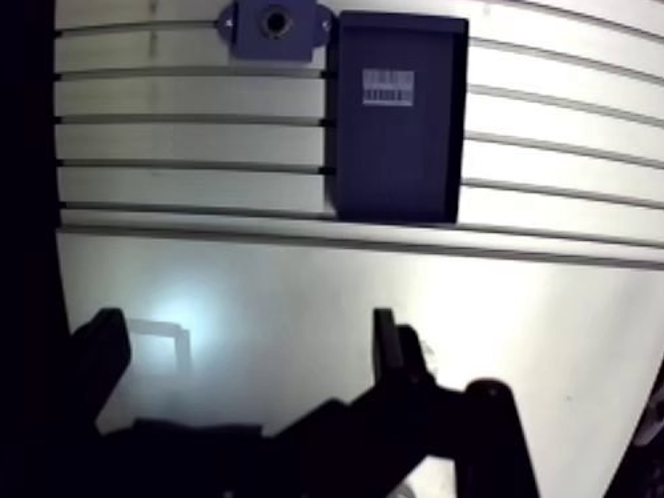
Query: Before I do anything, I need to know how wide the white barcode label near <387, 84> is. Report lengths in cm.
Result: 5.0
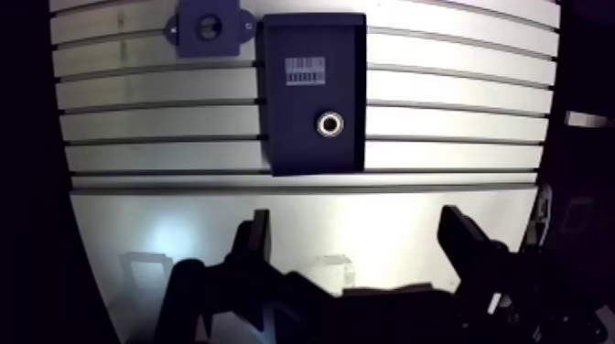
Query: Before I do anything, I need to know how wide the small silver bearing near <329, 123> is. Report lengths in cm.
Result: 3.5
